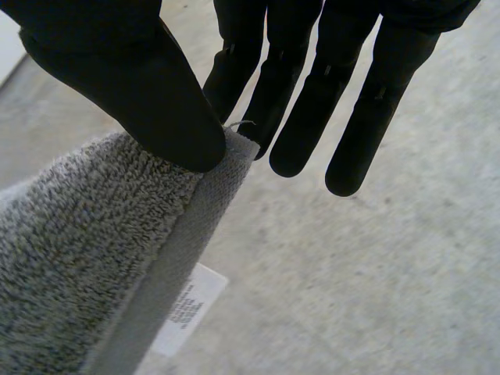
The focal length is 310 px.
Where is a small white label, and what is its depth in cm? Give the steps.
Position in the image: (187, 308)
Edge pixels: (166, 356), (213, 271)
Apparent size = √((213 − 166)² + (356 − 271)²) = 97 px
Actual size ≈ 19.3 cm
Distance from the camera = focal length × actual size / apparent size = 310 × 19.3 / 97 = 61.7 cm
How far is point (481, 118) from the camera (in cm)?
59.3
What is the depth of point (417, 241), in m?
0.573
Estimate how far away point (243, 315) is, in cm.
60.3
